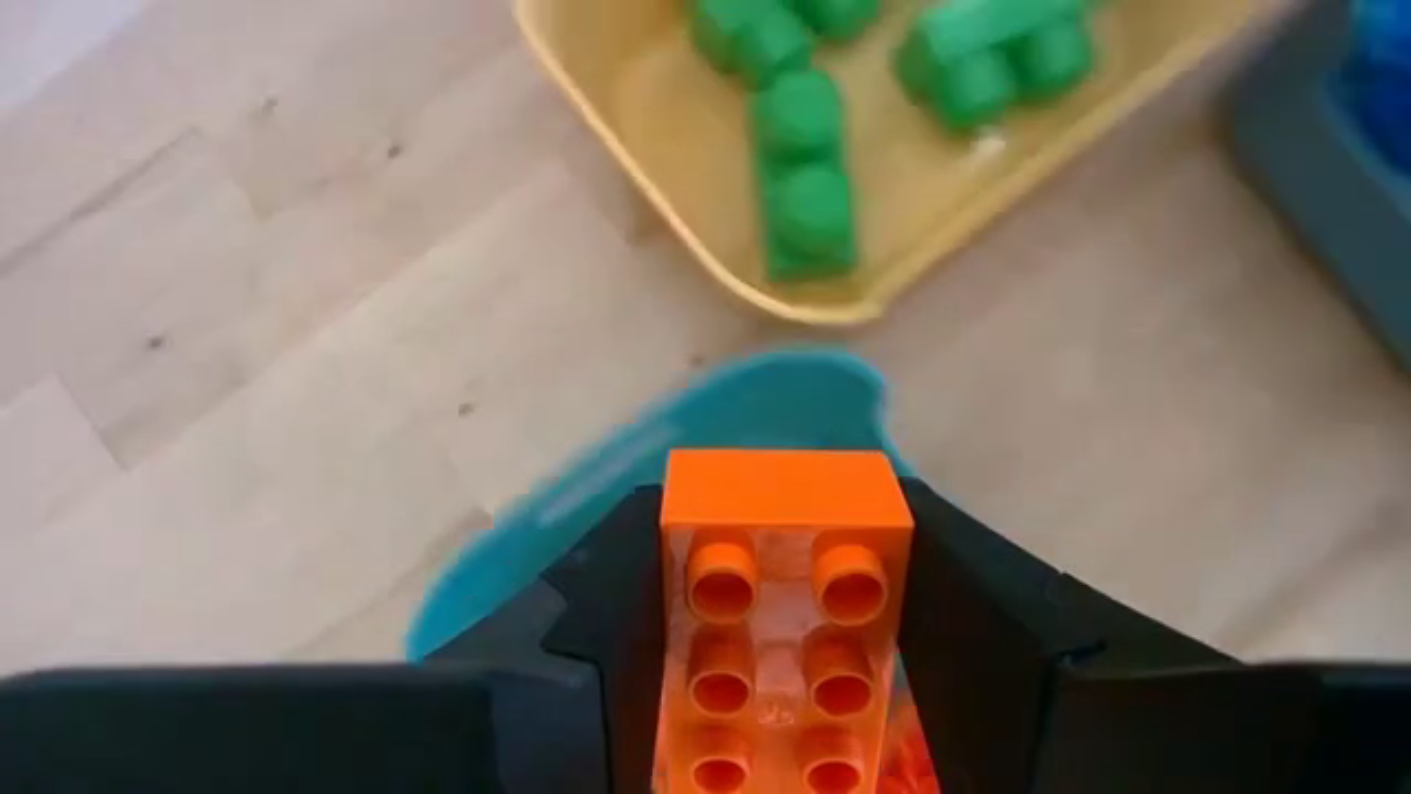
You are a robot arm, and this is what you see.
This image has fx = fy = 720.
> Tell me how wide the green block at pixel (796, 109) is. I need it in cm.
2.9 cm
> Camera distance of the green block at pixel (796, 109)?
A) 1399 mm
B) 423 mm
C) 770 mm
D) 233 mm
D
